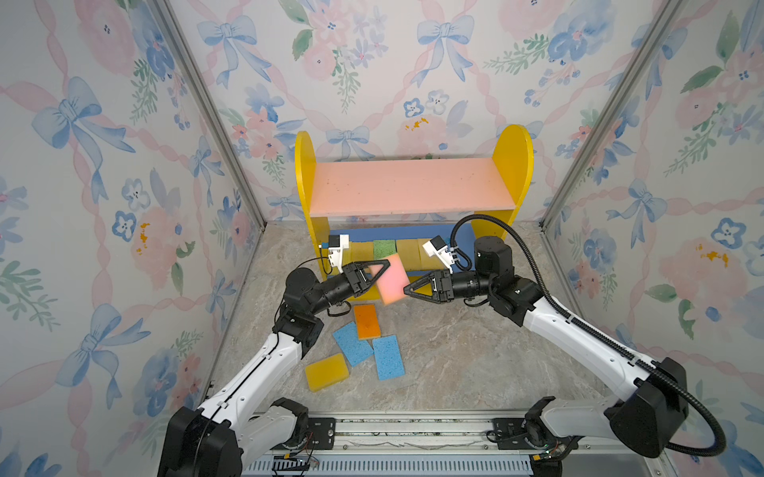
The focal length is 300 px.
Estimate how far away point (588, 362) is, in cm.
47.4
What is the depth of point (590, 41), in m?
0.777
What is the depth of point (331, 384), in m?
0.832
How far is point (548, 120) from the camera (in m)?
0.940
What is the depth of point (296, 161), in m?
0.627
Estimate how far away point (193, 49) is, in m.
0.785
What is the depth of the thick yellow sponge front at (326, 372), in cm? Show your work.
Endpoints: (306, 379), (347, 365)
Actual size ≈ 11.7 cm
Size in pixels = sqrt((347 - 306)^2 + (379 - 365)^2) = 43 px
Distance from the camera = focal length * actual size / size in pixels = 300 * 11.7 / 43 = 81.6 cm
